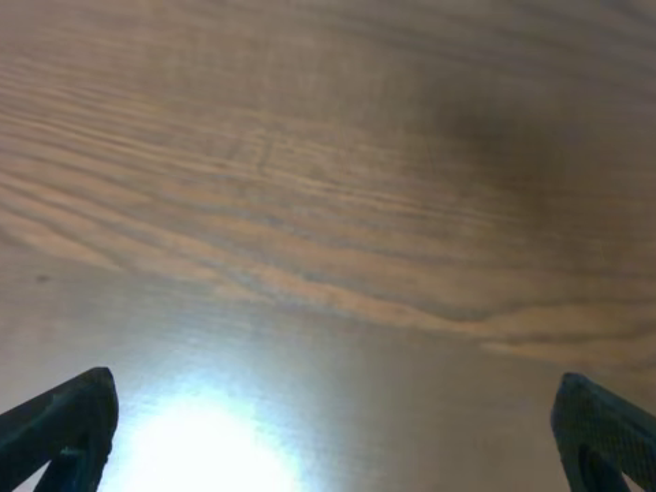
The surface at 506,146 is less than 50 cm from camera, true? yes
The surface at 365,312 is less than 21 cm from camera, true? no
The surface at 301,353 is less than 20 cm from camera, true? no
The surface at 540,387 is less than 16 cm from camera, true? no
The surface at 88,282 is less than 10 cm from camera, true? no
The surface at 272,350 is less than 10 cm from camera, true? no
